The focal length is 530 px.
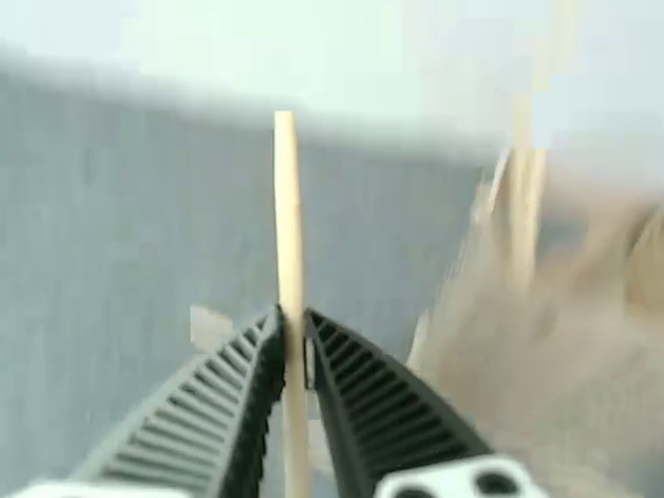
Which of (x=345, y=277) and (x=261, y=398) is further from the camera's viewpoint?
(x=345, y=277)

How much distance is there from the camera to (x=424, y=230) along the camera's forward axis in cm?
35.4

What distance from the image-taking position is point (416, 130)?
14.87 inches

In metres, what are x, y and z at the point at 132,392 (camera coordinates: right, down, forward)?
(-0.107, 0.077, 0.288)

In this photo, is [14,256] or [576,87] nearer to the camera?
[14,256]

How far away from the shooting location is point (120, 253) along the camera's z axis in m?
0.315

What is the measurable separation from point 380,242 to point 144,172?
0.514 ft

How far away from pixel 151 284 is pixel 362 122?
7.03 inches

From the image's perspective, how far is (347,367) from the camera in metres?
0.106

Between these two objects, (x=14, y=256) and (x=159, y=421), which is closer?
(x=159, y=421)

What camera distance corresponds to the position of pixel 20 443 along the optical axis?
0.273 m

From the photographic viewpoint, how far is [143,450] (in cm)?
8.2

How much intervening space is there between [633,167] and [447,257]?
171 millimetres

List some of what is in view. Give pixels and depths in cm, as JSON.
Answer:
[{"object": "wooden chopstick", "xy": [285, 218], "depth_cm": 13.9}]

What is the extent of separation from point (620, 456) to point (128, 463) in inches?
12.69

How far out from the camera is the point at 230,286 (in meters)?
0.318

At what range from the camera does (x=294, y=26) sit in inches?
15.58

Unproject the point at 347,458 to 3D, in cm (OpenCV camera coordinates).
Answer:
(0.3, 3.3, 8.5)
